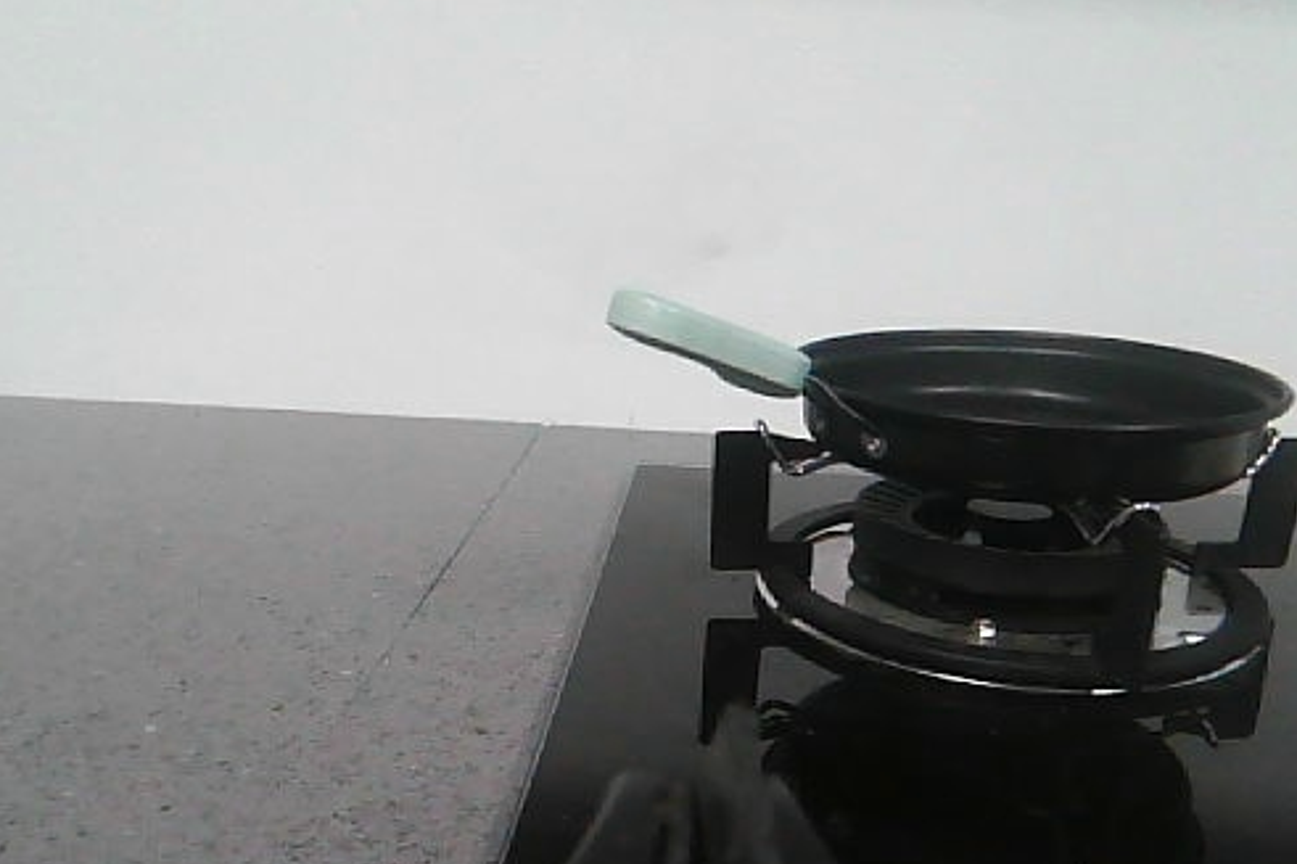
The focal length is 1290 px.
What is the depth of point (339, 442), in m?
0.67
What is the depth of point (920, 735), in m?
0.37
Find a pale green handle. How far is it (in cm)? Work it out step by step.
Location: (748, 358)
Edge pixels: (611, 308), (804, 380)
Apparent span = sqrt((804 - 611)^2 + (380 - 308)^2) = 206 px
True span ≈ 6.1 cm
Distance from the camera = focal length * true span / apparent span = 1290 * 6.1 / 206 = 38.2 cm
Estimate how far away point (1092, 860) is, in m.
0.31
